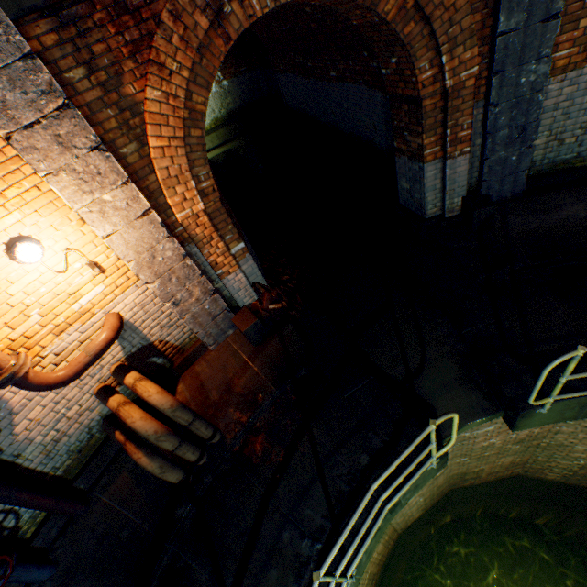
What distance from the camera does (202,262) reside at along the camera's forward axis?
446 centimetres

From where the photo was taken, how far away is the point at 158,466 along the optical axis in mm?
3580

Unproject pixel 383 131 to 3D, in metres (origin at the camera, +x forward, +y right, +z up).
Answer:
(6.83, 2.10, 3.77)

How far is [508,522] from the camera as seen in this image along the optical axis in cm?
1010

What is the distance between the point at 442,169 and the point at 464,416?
3.88m

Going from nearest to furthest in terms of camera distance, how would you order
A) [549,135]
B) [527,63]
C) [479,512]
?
1. [527,63]
2. [549,135]
3. [479,512]

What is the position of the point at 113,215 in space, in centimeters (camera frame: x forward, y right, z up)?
(335, -206, 88)

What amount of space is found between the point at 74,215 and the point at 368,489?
4.01m

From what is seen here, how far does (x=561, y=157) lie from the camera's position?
4.66m

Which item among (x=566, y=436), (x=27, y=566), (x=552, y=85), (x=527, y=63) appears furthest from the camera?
(x=566, y=436)

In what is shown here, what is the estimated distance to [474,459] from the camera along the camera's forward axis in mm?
5520

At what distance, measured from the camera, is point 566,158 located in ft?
15.3

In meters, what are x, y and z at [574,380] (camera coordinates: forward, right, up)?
(3.41, 3.26, -1.01)

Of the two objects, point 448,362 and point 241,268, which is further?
point 241,268

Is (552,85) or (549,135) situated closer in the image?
(552,85)

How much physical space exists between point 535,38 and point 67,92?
532 centimetres

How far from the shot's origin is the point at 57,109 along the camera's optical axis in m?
2.76

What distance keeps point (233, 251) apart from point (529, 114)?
472 centimetres

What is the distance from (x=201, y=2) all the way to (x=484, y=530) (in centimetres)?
1549

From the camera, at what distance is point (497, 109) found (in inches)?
162

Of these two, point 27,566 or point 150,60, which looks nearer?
point 150,60

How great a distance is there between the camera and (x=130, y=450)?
365 centimetres

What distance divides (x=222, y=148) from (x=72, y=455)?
1569cm
